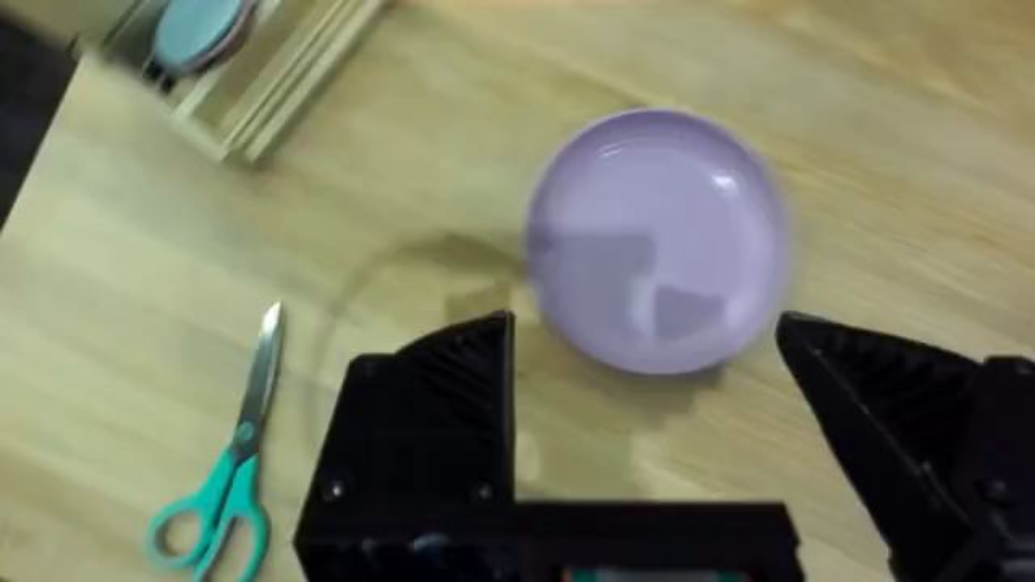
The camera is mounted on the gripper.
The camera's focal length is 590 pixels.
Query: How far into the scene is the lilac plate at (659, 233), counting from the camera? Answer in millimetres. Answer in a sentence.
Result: Seen from the camera, the lilac plate at (659, 233) lies at a depth of 422 millimetres.
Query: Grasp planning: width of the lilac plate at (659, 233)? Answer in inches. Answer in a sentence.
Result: The true width of the lilac plate at (659, 233) is 7.1 inches.
